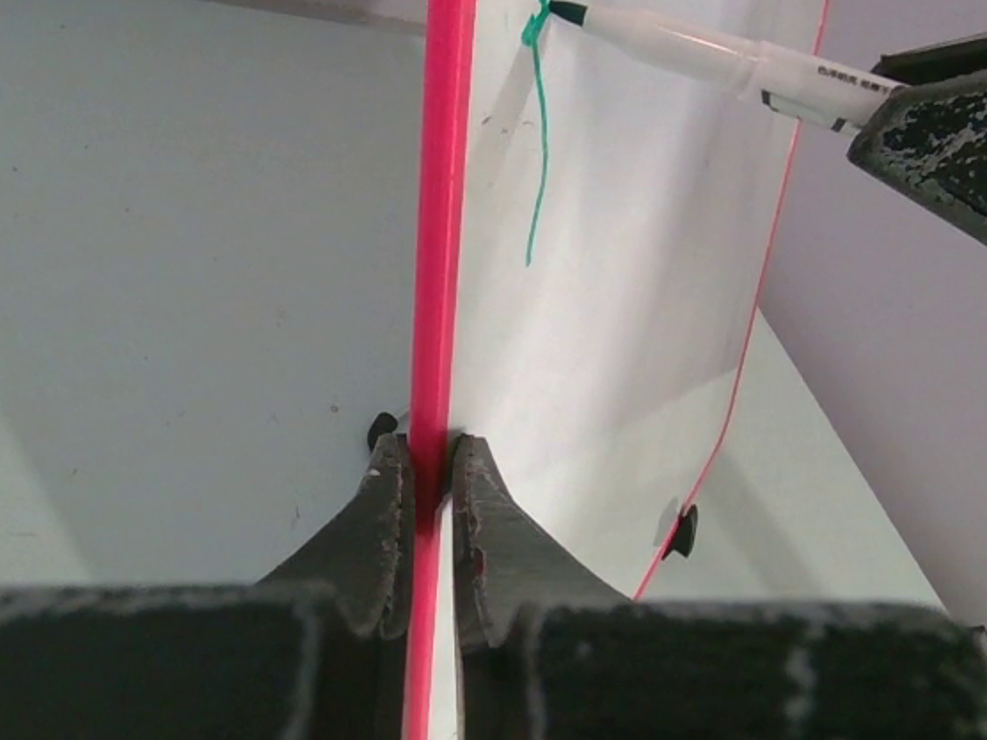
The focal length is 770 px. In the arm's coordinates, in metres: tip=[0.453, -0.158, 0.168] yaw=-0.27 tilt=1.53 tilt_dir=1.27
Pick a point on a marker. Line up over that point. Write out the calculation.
Marker: at (822, 91)
Spot straight below the gripper: (137, 653)
Offset right in the image ≈ 0.017 m
Offset up in the image ≈ 0.038 m
Image right, in the arm's axes = (cos(yaw), sin(yaw)) = (cos(-0.27), sin(-0.27)) = (0.964, -0.267)
Image up, in the arm's axes = (-sin(yaw), cos(yaw)) = (0.267, 0.964)
Move = offset right × image right + offset up × image up = 0.017 × (0.964, -0.267) + 0.038 × (0.267, 0.964) = (0.027, 0.032) m
Goal = tip + move = (0.453, -0.158) + (0.027, 0.032) = (0.480, -0.126) m
Length of the move = √(0.027² + 0.032²) = 0.042 m
Already lined up (within 0.02 m)? 0.042 ≥ 0.02, so no
